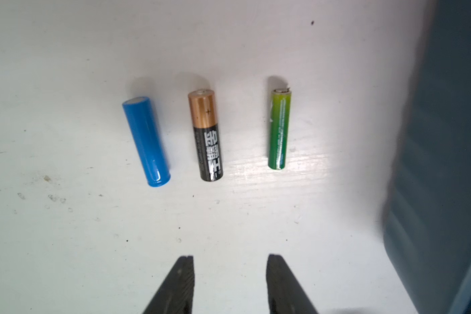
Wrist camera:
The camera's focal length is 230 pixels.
how far ahead along the gripper direction is the green battery near (281, 94)
Measure in meters. Leave out the unit.

0.047

sideways move needed to align with the green battery near (281, 94) (meters)? Leave out the unit. Positive means right.

0.024

How far are the pincers' tips from the black-and-copper battery near (203, 97) (meters)? Leave out the unit.

0.073

From the hand camera, give the blue battery near (138, 109)'s vertical offset from the gripper centerline. Measure in meters. Leave out the unit. Positive means up.

0.048

Which way should I jog the tool to line it up with the blue battery near (138, 109), left or right?

left

What's the depth to the blue battery near (138, 109) (meters)? Leave out the unit.

0.115

Given the wrist camera frame, should the end effector be moved up or down to point directly at the green battery near (281, 94)?

up

